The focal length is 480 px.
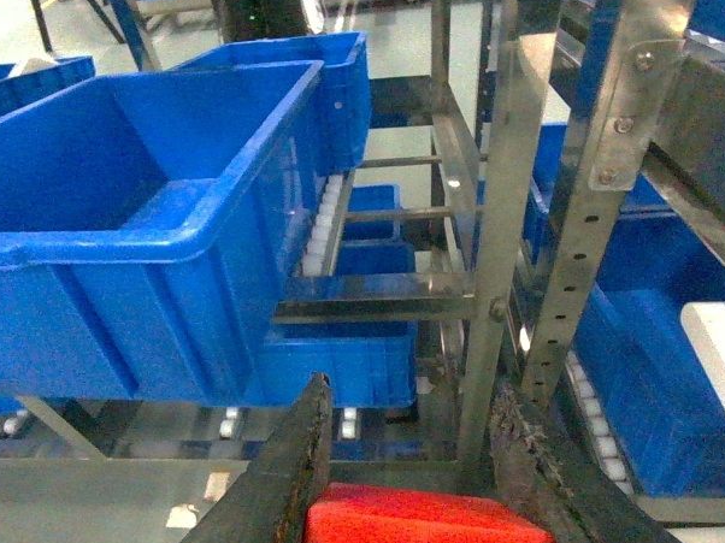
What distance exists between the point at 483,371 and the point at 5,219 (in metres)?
0.598

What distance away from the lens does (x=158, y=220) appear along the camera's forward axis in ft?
2.283

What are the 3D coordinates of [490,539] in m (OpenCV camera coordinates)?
(0.019, 0.040, 0.071)

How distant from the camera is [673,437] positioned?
555 millimetres

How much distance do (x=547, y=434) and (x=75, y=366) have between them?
40.7 centimetres

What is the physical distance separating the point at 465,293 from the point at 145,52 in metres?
0.949

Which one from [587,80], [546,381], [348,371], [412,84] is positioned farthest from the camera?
[412,84]

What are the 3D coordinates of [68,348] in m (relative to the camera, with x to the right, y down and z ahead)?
(-0.227, 0.060, 0.369)

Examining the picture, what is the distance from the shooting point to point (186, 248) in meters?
0.294

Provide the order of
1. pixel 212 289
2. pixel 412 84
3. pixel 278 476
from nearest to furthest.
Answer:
pixel 278 476
pixel 212 289
pixel 412 84

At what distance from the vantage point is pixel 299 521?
0.081m

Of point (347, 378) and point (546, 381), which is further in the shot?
point (347, 378)

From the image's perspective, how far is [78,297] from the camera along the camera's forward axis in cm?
33.3

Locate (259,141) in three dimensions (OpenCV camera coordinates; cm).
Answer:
(-9.0, -11.4, 42.5)

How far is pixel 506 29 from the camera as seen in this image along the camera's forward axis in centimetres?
33.1

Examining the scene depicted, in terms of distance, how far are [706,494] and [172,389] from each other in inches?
25.99

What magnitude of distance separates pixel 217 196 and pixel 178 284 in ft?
0.218

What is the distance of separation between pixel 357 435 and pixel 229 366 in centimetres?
53.4

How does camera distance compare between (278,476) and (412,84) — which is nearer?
(278,476)

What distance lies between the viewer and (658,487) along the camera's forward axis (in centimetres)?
61.7

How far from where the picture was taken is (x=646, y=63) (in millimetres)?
359

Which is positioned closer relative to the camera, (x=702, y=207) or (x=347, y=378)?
(x=702, y=207)

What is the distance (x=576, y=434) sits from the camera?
77.4 cm
